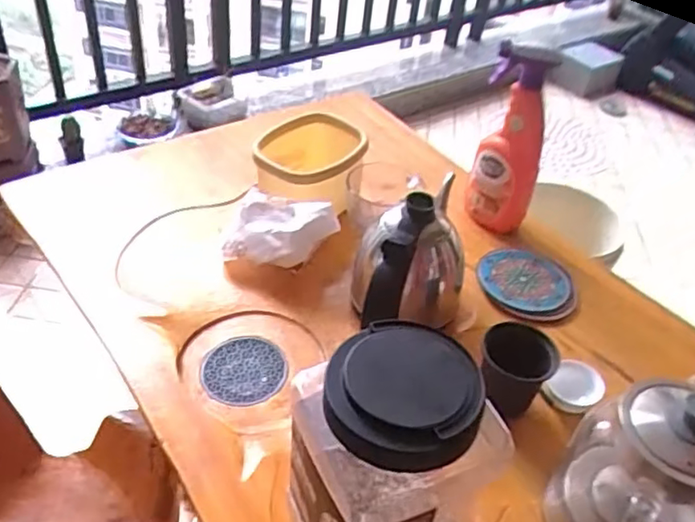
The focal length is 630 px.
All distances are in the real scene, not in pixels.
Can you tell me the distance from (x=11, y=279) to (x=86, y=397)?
0.40 m

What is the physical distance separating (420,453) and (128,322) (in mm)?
456

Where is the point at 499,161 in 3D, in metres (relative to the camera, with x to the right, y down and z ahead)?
(0.200, -0.131, 0.829)

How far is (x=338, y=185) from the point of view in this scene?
2.649ft

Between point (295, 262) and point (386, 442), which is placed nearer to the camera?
point (386, 442)

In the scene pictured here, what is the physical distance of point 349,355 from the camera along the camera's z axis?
1.358 feet

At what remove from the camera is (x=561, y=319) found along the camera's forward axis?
2.492 ft

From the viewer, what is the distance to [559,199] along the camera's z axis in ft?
5.32

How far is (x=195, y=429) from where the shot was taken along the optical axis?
60.5cm

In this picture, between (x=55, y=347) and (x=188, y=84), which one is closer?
(x=55, y=347)

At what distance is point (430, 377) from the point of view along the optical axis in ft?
1.32

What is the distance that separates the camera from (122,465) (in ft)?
2.87

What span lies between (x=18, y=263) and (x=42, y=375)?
326 mm

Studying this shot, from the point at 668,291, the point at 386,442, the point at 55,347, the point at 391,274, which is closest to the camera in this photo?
the point at 386,442

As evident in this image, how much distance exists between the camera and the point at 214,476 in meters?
0.56

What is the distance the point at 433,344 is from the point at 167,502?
22.87 inches

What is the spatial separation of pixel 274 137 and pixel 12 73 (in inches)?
41.23

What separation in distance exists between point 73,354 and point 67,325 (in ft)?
0.26

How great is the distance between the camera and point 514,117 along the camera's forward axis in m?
0.79

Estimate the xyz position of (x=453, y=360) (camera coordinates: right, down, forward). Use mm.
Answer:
(69, 65, 410)

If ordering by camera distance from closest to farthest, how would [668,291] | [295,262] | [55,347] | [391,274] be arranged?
[391,274]
[295,262]
[55,347]
[668,291]

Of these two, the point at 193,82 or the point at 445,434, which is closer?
the point at 445,434

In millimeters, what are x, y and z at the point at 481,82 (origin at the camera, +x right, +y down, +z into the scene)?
(577, -771, 2717)
